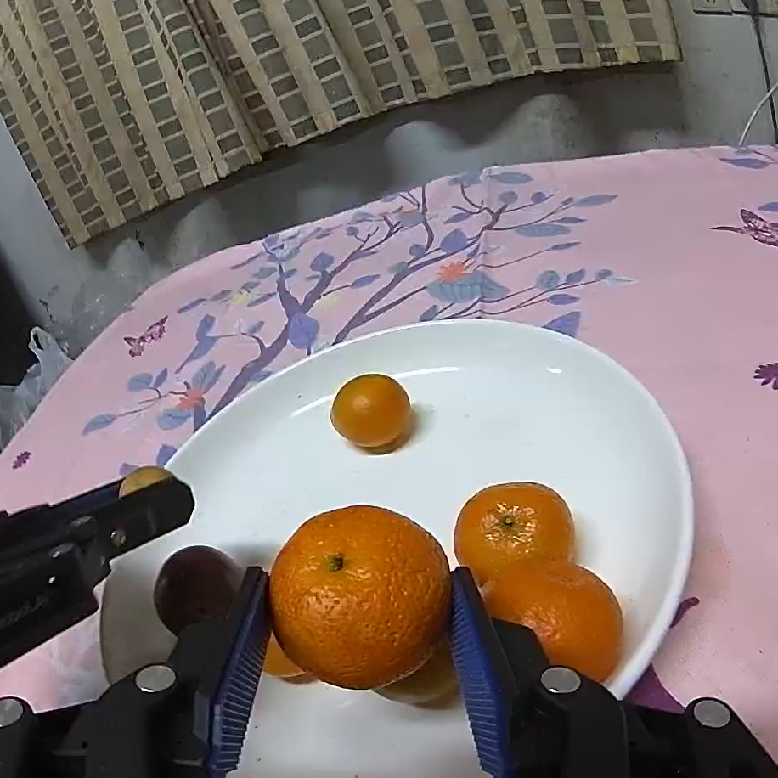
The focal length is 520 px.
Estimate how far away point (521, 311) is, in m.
0.325
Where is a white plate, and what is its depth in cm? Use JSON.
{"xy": [653, 465], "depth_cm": 17.2}
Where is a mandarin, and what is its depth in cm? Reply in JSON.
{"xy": [360, 594], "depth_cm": 10.5}
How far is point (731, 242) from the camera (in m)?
0.298
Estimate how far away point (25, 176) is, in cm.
109.0
